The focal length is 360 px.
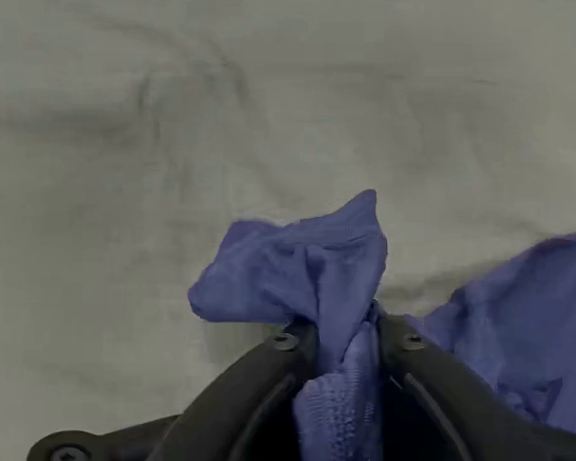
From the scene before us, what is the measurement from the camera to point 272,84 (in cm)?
23.9

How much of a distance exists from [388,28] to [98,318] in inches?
12.78

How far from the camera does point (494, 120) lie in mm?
281

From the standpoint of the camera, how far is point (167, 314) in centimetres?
18.8

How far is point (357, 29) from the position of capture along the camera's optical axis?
0.903 feet

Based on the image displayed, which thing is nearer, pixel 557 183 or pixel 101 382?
pixel 101 382

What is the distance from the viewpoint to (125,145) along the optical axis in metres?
0.20

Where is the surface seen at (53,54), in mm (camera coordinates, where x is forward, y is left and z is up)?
(207, 178, 116)

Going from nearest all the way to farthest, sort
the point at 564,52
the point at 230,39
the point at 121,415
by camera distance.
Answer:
the point at 121,415 → the point at 230,39 → the point at 564,52

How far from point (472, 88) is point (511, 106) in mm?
52

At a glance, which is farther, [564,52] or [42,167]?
[564,52]

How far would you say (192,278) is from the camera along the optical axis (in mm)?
196

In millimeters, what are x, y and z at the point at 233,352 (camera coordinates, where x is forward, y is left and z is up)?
(189, 31, -67)

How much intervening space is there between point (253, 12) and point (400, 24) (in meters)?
0.14

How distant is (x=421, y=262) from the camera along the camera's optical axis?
0.743 ft

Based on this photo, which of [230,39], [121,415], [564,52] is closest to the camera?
[121,415]

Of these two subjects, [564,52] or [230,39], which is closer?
[230,39]

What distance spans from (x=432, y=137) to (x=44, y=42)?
0.32m

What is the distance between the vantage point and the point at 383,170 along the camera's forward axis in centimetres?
23.9

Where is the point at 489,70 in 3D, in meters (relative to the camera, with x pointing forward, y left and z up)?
(0.304, -0.209, 0.163)

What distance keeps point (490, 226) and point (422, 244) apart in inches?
2.70

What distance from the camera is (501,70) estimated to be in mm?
309

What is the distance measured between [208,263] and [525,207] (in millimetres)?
256
